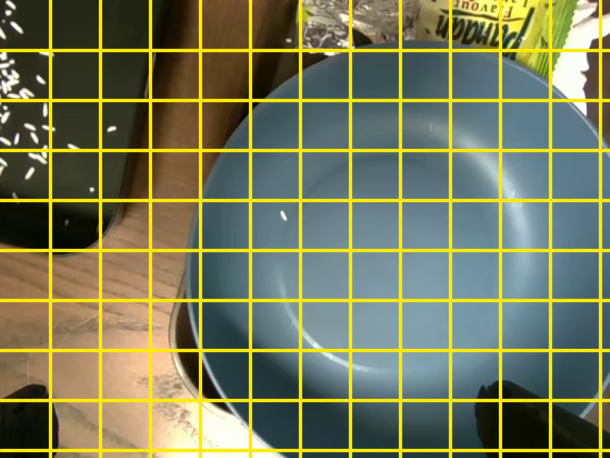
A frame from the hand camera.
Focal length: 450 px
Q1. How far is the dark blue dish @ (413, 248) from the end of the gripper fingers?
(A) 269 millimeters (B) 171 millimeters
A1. (B) 171 millimeters

